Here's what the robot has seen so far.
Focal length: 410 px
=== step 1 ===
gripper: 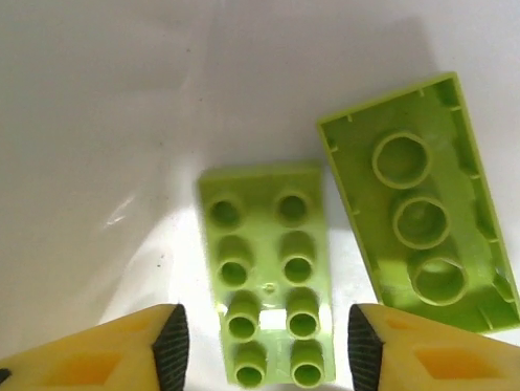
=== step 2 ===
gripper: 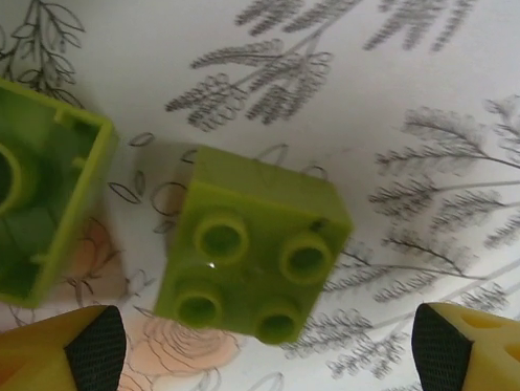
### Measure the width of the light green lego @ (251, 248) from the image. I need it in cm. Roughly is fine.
3

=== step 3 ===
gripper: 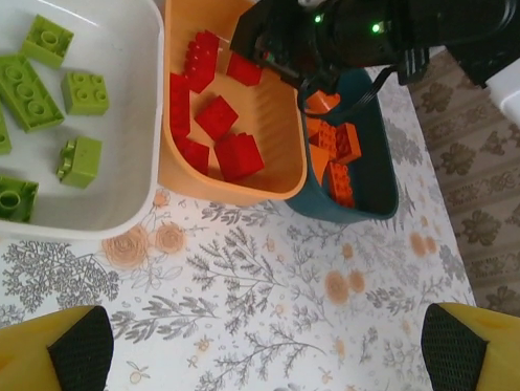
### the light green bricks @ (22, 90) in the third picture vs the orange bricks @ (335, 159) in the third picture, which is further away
orange bricks

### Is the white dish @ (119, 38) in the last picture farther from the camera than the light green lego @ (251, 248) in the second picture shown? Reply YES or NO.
YES.

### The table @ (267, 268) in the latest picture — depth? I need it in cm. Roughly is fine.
43

